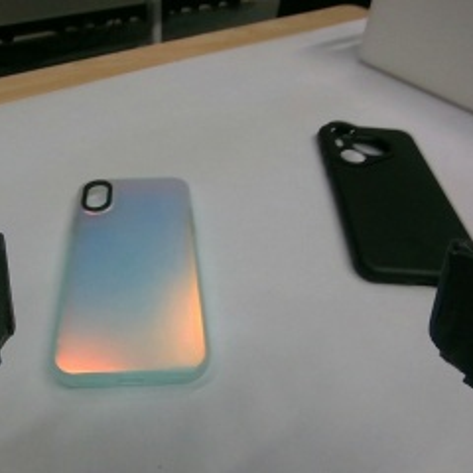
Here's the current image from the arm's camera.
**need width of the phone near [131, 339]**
71 mm.

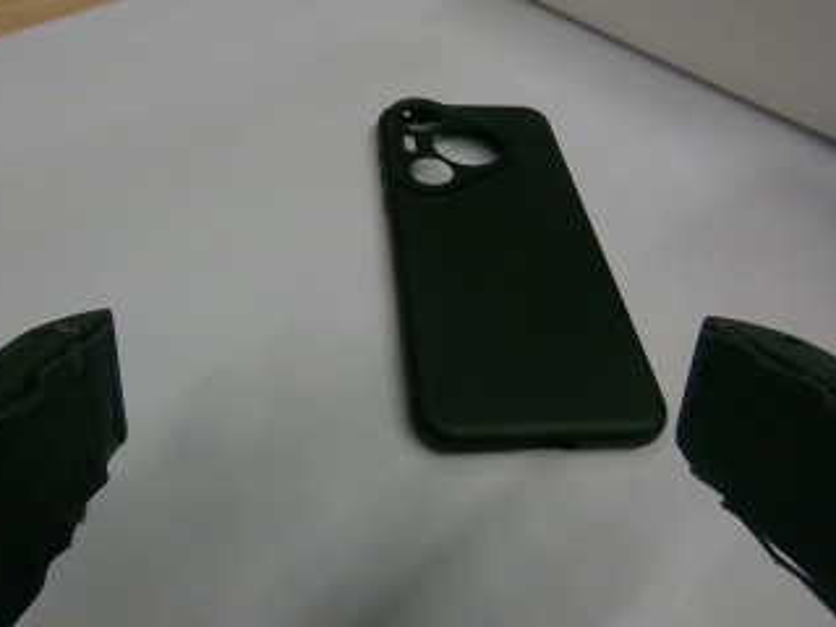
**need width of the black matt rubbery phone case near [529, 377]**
75 mm.

